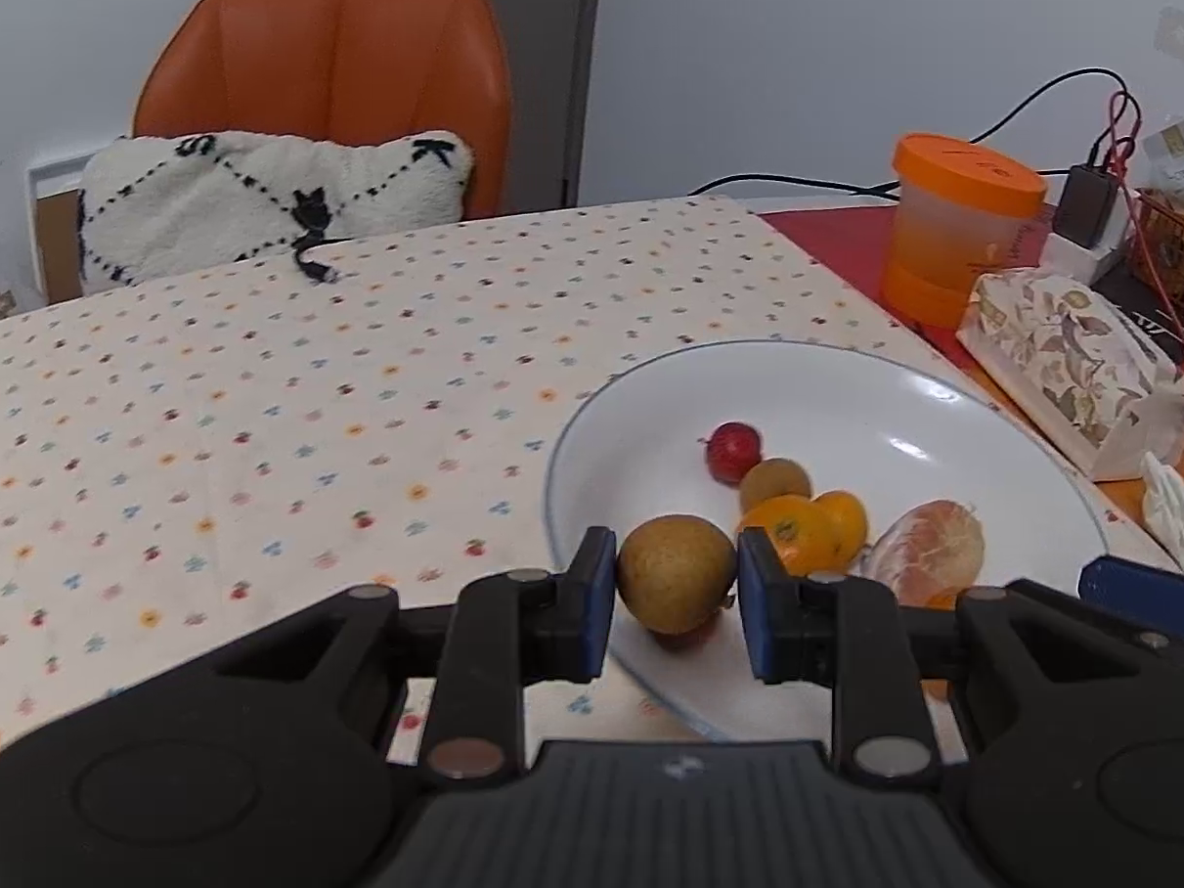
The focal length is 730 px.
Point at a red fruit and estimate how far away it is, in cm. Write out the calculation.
Position in the image: (733, 450)
Edge pixels: (711, 473), (754, 428)
Size in the image = √((754 - 711)² + (473 - 428)²) = 62 px
Real size ≈ 2.4 cm
Distance = focal length · real size / size in the image = 730 · 2.4 / 62 = 28.3 cm
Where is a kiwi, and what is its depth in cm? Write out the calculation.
Position in the image: (776, 476)
Edge pixels: (739, 490), (807, 473)
Size in the image = √((807 - 739)² + (490 - 473)²) = 70 px
Real size ≈ 2.5 cm
Distance = focal length · real size / size in the image = 730 · 2.5 / 70 = 26.1 cm
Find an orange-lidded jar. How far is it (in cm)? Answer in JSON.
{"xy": [967, 202], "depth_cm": 39.6}
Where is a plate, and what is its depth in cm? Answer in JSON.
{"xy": [874, 427], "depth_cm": 31.3}
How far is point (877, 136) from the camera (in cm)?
102.6
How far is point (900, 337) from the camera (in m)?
0.41
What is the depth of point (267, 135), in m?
0.67
